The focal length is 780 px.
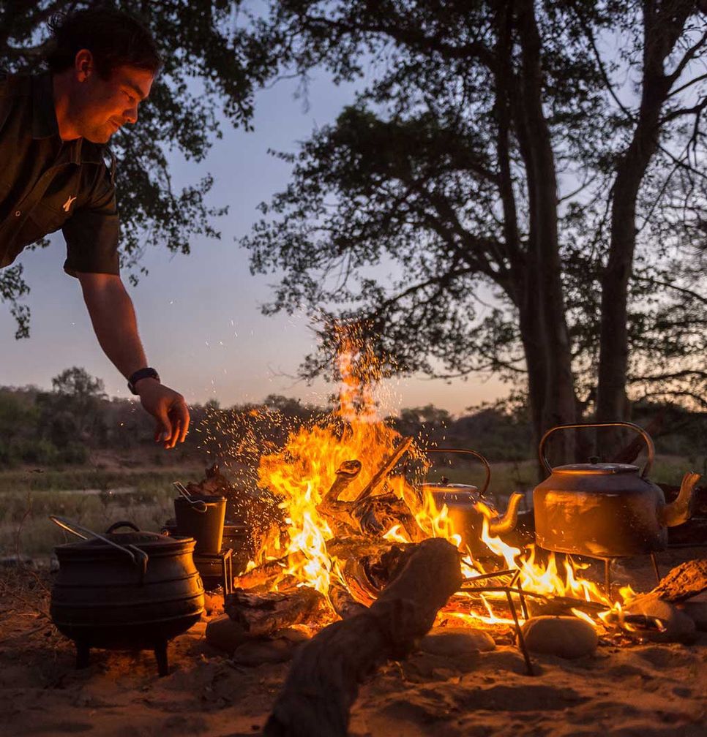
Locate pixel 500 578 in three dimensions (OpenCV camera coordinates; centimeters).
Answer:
(87, 124, 459)

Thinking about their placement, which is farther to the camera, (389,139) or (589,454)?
(389,139)

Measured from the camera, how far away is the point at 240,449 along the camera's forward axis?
6102 millimetres

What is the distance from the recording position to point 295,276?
11.0m

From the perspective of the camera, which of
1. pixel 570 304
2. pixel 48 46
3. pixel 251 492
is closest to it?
pixel 251 492

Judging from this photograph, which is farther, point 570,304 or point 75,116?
point 570,304

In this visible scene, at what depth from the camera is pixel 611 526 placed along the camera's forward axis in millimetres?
4016

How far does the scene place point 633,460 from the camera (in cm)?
701

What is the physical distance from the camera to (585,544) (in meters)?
4.08

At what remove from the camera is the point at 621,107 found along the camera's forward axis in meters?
7.72

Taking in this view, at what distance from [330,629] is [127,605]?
1.19 metres

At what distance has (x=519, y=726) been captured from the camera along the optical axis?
269cm

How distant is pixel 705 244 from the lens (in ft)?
29.8

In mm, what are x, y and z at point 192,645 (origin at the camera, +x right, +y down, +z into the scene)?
(-797, 1375, 3871)

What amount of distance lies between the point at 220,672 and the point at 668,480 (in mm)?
12480

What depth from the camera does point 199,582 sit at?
367 centimetres

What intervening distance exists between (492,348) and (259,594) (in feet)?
28.9

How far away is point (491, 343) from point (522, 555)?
703cm

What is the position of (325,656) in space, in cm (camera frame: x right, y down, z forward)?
(-8, 85, 230)

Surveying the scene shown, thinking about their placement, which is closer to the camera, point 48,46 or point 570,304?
point 48,46

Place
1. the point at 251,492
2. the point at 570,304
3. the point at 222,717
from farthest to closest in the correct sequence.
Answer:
the point at 570,304, the point at 251,492, the point at 222,717

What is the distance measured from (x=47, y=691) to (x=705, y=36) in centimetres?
710

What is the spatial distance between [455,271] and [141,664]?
9.19 metres
